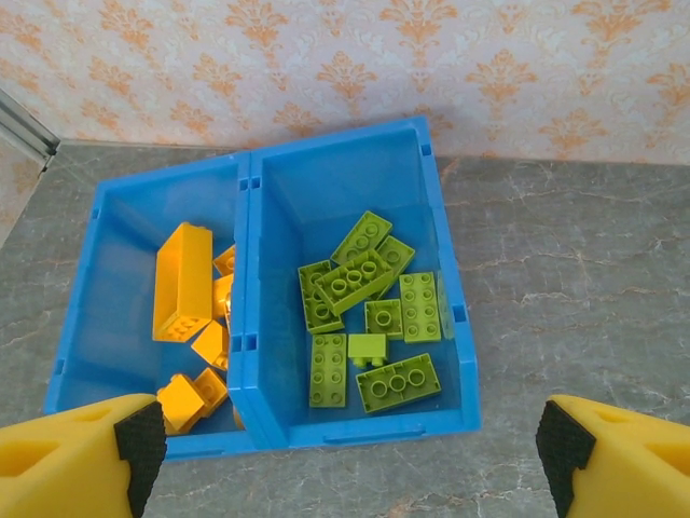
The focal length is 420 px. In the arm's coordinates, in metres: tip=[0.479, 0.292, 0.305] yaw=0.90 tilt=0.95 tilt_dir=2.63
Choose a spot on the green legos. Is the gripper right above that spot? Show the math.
Green legos: pixel (372, 313)
Where the gripper would land: (426, 458)
Offset right in the picture ≈ -0.038 m
Offset up in the picture ≈ 0.119 m
Picture right, in the arm's axes = (cos(yaw), sin(yaw)) = (cos(0.90), sin(0.90)) = (0.622, 0.783)
Picture up, in the arm's axes = (-sin(yaw), cos(yaw)) = (-0.783, 0.622)
Move = offset right * picture right + offset up * picture up = -0.038 * (0.622, 0.783) + 0.119 * (-0.783, 0.622) = (-0.117, 0.044) m
Target = tip + move = (0.479, 0.292) + (-0.117, 0.044) = (0.362, 0.336) m
Distance to move = sqrt((-0.117)^2 + 0.044^2) = 0.125 m
Lined up (within 0.02 m)? 0.125 >= 0.02, so no
